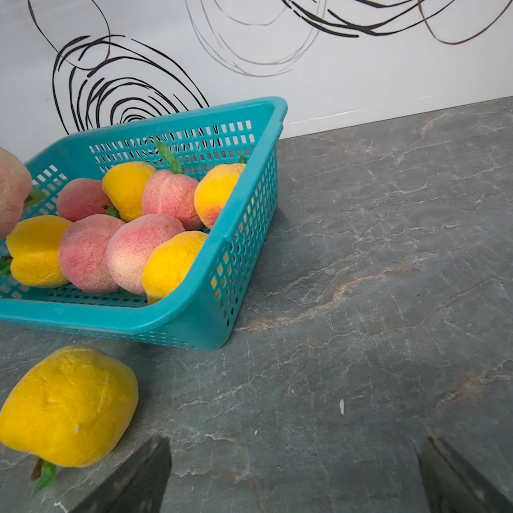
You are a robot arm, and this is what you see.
Q1. Would a small leftward shift of the gripper, as seen by the wrist camera, take it away from or toward the pink-red fuzzy toy peach at pixel column 131, row 244? Return JSON.
A1. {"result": "toward"}

Q2. Suppose the image is mirrored so that its left and right trade places. Is the pink-red fuzzy toy peach at pixel column 131, row 244 then on the right or left side? Return JSON.
A2. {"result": "right"}

